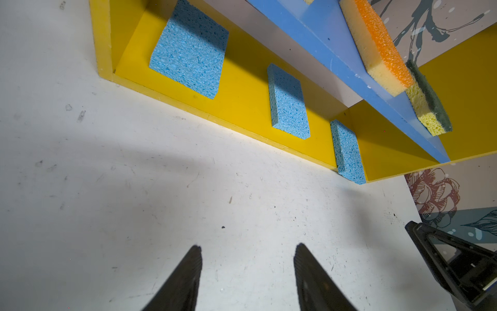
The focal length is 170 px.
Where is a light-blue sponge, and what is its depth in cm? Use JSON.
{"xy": [351, 170], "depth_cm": 34.1}
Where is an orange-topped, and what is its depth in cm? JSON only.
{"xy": [382, 59], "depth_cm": 16.8}
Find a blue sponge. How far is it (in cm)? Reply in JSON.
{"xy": [187, 57], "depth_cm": 20.4}
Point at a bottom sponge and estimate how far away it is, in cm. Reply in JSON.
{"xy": [432, 115], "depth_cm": 25.0}
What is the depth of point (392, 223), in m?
0.422
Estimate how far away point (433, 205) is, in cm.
57.1
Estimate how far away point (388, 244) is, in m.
0.377
